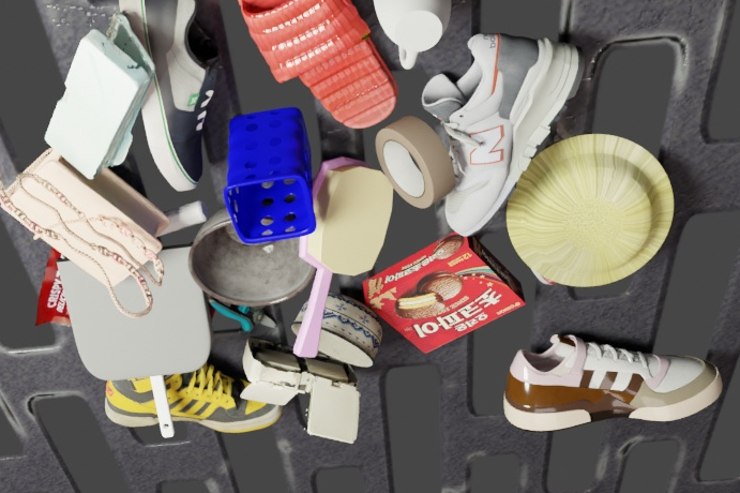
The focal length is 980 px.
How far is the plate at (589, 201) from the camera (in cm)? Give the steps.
Opposite edges: (506, 211), (674, 211)
Physical size parallel to the image plane: about 18.8 cm
Size in pixels = 674 - 506 = 168 px
Distance = focal length * physical size / size in pixels = 980 * 18.8 / 168 = 109.7 cm
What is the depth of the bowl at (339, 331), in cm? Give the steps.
Opposite edges: (299, 310), (379, 345)
Physical size parallel to the image plane: about 10.9 cm
Size in pixels = sqrt((379 - 299)^2 + (345 - 310)^2) = 87 px
Distance = focal length * physical size / size in pixels = 980 * 10.9 / 87 = 122.8 cm
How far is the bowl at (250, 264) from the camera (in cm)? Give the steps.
Opposite edges: (193, 239), (308, 286)
Physical size parallel to the image plane: about 14.3 cm
Size in pixels = sqrt((308 - 193)^2 + (286 - 239)^2) = 124 px
Distance = focal length * physical size / size in pixels = 980 * 14.3 / 124 = 113.0 cm
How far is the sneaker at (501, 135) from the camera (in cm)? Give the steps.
Opposite edges: (570, 44), (451, 230)
Physical size parallel to the image plane: about 22.7 cm
Size in pixels = sqrt((570 - 451)^2 + (230 - 44)^2) = 221 px
Distance = focal length * physical size / size in pixels = 980 * 22.7 / 221 = 100.7 cm
